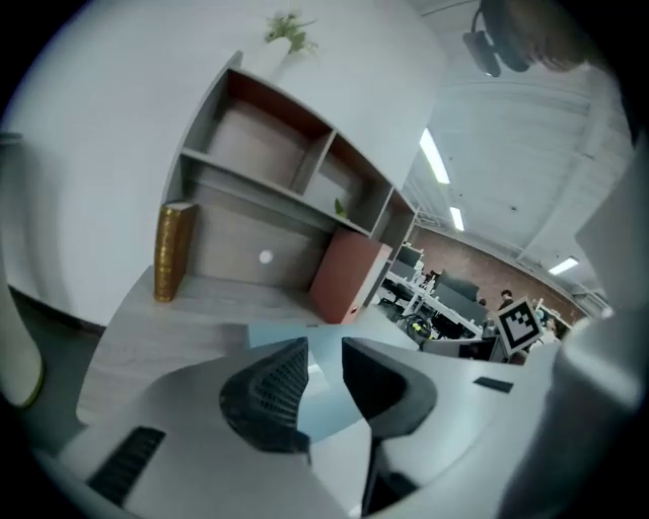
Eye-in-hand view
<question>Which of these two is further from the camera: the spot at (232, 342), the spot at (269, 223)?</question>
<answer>The spot at (269, 223)</answer>
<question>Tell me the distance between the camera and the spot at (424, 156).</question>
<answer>Roughly 204.9 cm</answer>
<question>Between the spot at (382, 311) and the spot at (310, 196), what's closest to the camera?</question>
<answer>The spot at (310, 196)</answer>
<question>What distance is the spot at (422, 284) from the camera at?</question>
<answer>Roughly 226.5 cm</answer>
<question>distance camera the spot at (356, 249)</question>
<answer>Roughly 50.5 cm</answer>
